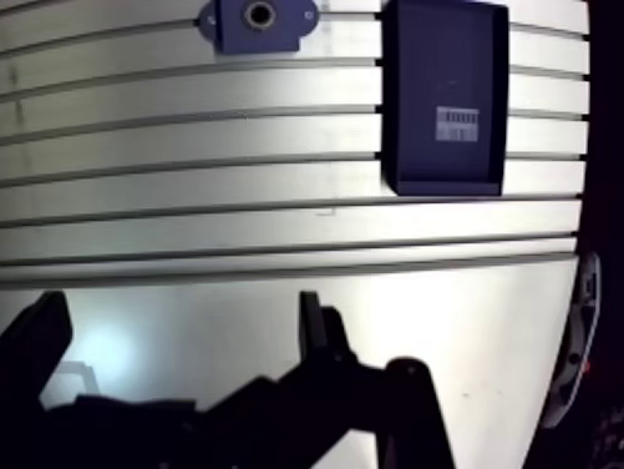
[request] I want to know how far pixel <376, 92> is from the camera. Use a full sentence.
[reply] From where the picture was taken, pixel <376, 92> is about 48.3 centimeters away.
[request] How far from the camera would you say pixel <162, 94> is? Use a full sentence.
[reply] The camera sees pixel <162, 94> at a depth of 46.2 centimeters.
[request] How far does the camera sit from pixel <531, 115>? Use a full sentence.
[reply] The depth of pixel <531, 115> is 51.0 centimeters.
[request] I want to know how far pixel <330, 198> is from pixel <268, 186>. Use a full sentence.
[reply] The Euclidean distance from pixel <330, 198> to pixel <268, 186> measures 6.8 centimeters.
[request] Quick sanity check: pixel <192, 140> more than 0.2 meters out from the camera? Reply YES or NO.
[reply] YES
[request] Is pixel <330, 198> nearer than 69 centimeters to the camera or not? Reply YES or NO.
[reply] YES
